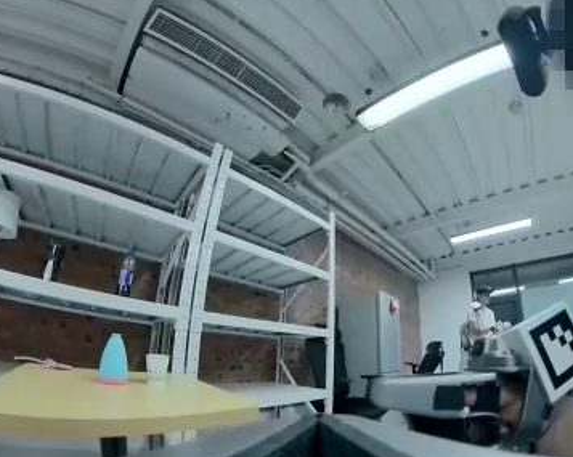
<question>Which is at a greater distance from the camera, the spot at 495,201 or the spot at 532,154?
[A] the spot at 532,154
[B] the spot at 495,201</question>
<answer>B</answer>
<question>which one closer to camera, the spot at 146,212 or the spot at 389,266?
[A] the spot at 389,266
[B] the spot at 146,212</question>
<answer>B</answer>
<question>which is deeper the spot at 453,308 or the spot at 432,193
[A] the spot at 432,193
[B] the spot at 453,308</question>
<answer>B</answer>
